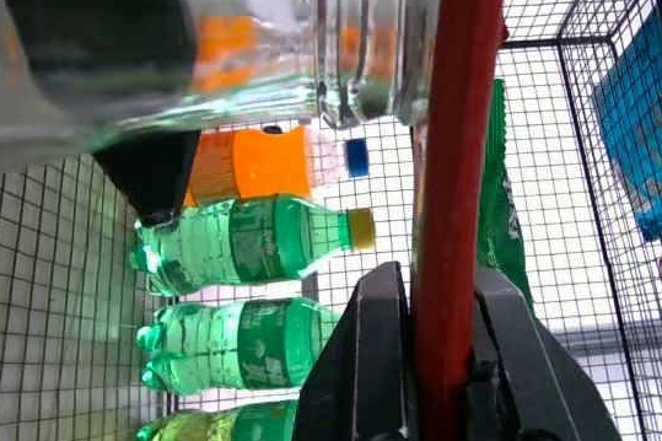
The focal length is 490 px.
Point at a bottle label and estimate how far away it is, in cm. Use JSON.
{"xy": [253, 238], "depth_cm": 30.9}
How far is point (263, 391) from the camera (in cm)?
31.7
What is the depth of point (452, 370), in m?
0.06
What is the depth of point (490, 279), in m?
0.08
